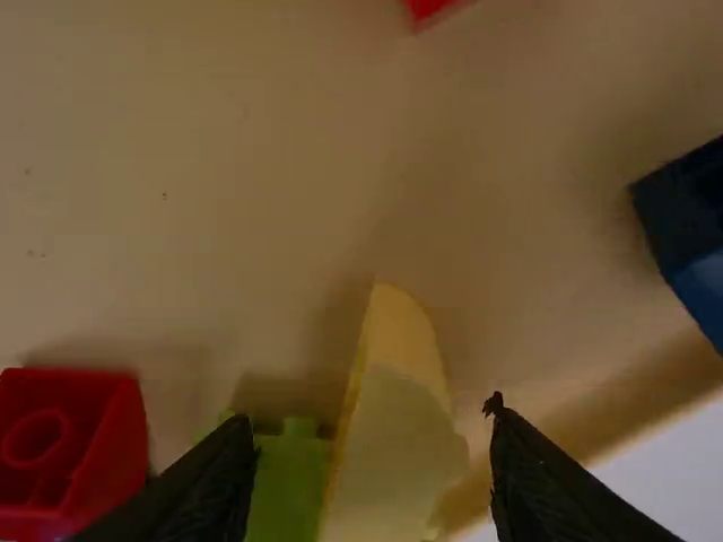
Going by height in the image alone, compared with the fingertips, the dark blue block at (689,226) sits higher.
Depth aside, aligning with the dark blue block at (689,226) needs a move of 5.0 centimeters right and 4.9 centimeters up.
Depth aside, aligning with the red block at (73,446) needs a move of 6.8 centimeters left and 0.6 centimeters down.
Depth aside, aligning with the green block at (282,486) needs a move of 2.1 centimeters left and 1.5 centimeters down.
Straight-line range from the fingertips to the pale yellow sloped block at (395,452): 1.8 centimeters.
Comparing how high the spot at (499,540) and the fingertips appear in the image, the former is lower.
